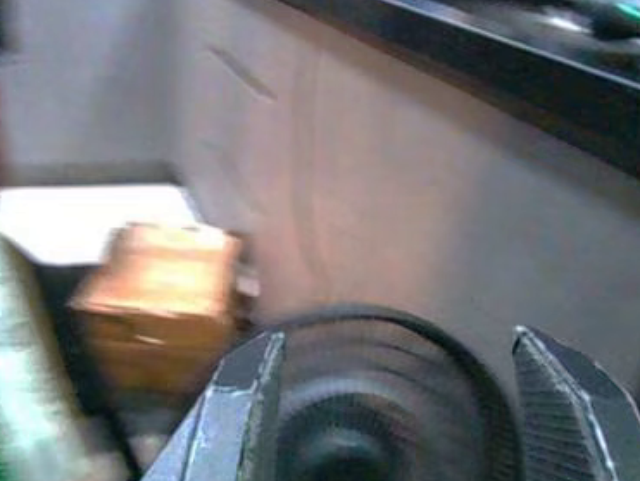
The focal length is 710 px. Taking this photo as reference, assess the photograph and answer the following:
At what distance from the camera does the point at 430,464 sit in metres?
0.620

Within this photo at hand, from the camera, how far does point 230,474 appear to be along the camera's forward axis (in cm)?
7.5

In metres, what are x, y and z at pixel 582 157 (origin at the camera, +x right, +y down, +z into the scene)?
(0.215, -0.068, 0.579)

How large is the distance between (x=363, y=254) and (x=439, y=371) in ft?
1.077

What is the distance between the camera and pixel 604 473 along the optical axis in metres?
0.074

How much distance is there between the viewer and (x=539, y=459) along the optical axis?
0.094m

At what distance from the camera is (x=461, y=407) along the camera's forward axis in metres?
0.625

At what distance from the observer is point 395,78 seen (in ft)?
2.877

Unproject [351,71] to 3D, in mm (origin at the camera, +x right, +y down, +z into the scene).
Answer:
(43, -230, 967)

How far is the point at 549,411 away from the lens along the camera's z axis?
0.299ft

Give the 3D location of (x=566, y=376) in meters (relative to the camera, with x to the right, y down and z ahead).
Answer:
(0.032, 0.017, 0.089)

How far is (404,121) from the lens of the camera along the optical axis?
85.4cm

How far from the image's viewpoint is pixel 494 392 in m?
0.622

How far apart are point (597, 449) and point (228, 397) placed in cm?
4.2
